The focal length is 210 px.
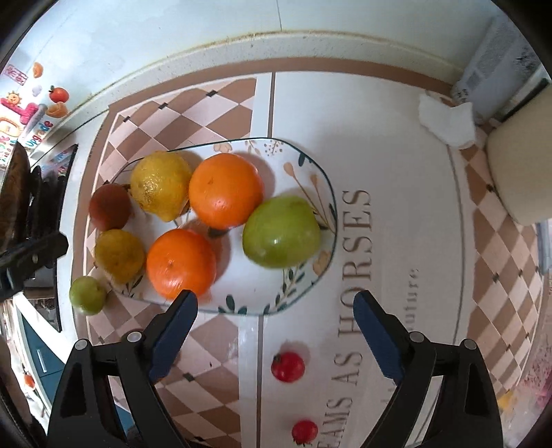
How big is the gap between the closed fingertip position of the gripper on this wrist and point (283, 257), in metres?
0.026

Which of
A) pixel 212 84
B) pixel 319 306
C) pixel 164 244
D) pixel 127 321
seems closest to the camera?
pixel 164 244

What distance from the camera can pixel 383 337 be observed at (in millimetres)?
72

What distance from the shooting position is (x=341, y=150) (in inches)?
8.14

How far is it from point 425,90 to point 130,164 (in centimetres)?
44.8

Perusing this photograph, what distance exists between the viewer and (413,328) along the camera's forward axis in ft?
0.569

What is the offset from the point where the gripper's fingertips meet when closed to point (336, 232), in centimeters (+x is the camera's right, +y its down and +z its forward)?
(4.8, -3.8, 3.7)

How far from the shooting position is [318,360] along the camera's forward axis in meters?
0.183

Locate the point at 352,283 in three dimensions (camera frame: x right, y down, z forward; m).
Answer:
(0.073, 0.047, 0.189)

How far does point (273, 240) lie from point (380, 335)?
9.1 cm

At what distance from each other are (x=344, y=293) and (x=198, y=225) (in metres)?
0.158

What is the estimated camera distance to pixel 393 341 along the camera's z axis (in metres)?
0.065

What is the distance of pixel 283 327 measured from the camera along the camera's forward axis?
192 mm

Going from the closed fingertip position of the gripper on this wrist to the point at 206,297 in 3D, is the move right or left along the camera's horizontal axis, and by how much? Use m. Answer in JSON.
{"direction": "left", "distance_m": 0.064}

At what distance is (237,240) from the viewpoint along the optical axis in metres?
0.200

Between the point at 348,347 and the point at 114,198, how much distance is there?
0.287 meters

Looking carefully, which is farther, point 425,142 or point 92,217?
point 425,142

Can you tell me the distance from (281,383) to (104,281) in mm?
269

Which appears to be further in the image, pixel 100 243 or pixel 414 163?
pixel 414 163

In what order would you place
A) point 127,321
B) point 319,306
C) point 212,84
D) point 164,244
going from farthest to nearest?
point 212,84 → point 127,321 → point 319,306 → point 164,244

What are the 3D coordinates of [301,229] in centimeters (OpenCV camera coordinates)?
(1.8, -0.3, 14.3)

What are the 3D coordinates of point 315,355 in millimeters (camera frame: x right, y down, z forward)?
(40, 121, 184)

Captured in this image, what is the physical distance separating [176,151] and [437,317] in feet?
1.112

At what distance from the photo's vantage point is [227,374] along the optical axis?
0.629 ft

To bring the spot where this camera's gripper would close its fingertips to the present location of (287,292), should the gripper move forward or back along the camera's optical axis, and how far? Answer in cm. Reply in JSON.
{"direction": "forward", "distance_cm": 4.4}

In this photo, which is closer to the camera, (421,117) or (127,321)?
(421,117)

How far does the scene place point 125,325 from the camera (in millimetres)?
214
